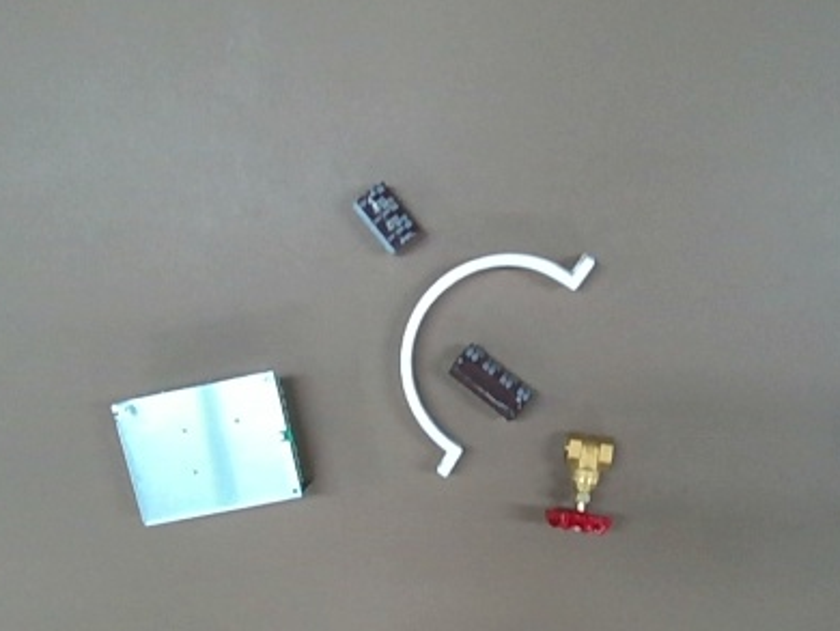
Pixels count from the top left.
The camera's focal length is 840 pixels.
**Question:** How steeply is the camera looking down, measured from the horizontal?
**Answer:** 85°

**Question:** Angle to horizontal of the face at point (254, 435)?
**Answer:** 0°

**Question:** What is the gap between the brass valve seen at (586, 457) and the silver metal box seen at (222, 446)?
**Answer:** 7.9in

